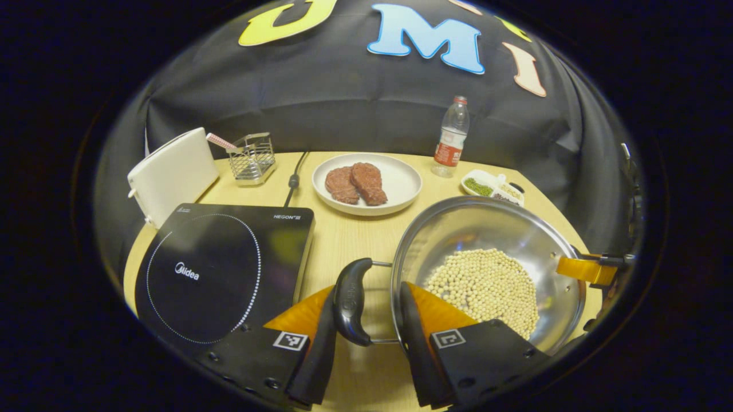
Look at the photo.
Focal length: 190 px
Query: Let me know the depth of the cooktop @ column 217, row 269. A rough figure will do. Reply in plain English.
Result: Roughly 14 cm from the viewpoint.
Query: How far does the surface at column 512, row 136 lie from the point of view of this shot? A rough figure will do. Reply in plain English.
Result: About 45 cm from the camera.
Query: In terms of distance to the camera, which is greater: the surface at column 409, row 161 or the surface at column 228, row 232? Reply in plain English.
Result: The surface at column 409, row 161 lies farther out.
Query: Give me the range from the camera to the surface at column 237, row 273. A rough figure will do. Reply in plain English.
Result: Approximately 15 cm.
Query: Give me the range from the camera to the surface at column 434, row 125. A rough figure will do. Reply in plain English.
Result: About 46 cm from the camera.
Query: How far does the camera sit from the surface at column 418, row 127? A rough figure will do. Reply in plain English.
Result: I'd say 47 cm.
